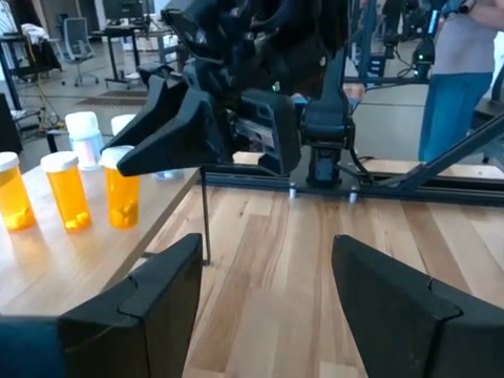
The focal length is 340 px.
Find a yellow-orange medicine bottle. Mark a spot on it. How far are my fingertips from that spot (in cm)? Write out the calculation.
Where the fingertips would meet: at (274, 251), depth ≈ 11.0 cm
Yellow-orange medicine bottle: at (59, 163), depth ≈ 26.1 cm
Ahead = object depth - fingertip depth = 26.1 - 11.0 = 15.1 cm
Right of the fingertips ≈ -15.2 cm
Down from the fingertips ≈ -4.1 cm
Total distance = √(ahead² + right² + down²) = √(15.1² + (-15.2)² + (-4.1)²) = 21.8 cm
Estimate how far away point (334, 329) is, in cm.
36.8
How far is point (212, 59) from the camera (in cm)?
22.8
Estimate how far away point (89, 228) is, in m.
0.288
